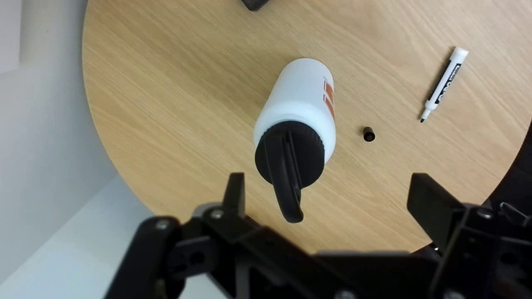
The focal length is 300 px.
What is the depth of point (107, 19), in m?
0.51
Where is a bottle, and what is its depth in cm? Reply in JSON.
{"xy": [294, 134], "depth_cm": 28.1}
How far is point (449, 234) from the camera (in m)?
0.13
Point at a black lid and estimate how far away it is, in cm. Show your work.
Location: (291, 150)
Opposite edges: (255, 155), (315, 180)
Size in pixels = sqrt((315 - 255)^2 + (180 - 155)^2) = 65 px
Physical size: about 6.3 cm
Distance = focal length * physical size / size in pixels = 300 * 6.3 / 65 = 29.1 cm
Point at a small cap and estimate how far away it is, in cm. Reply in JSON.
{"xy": [368, 131], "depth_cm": 51.4}
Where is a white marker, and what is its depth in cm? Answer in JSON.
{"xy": [459, 55], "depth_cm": 42.9}
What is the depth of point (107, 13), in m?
0.50
